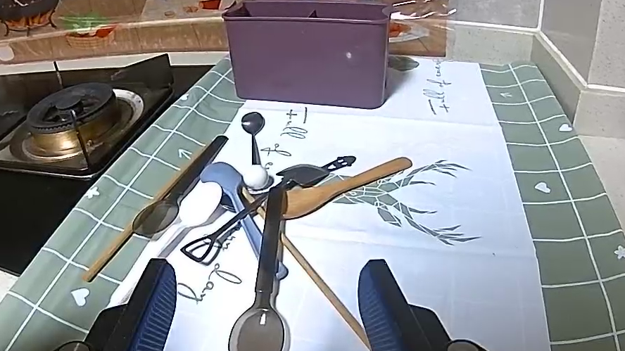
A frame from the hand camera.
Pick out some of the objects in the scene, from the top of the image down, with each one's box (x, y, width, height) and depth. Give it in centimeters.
wooden spoon: [284, 157, 128, 62]; 35.6 cm
blue spoon: [182, 162, 106, 117]; 37.2 cm
white spoon: [239, 165, 33, 27]; 38.0 cm
white spoon: [109, 181, 113, 125]; 35.5 cm

